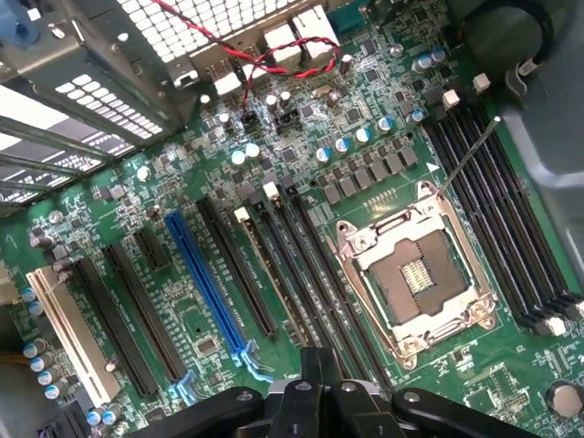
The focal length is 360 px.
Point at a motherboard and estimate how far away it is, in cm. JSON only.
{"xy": [248, 241], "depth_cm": 22.0}
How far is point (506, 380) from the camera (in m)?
0.227
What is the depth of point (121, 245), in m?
0.216
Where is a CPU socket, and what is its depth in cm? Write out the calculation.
Position in the image: (412, 268)
Edge pixels: (387, 216), (446, 338)
Apparent size = √((446 − 387)² + (338 − 216)²) = 136 px
Real size ≈ 8.4 cm
Depth = focal length × real size ÷ apparent size = 360 × 8.4 ÷ 136 = 22.2 cm
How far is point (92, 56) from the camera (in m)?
0.114
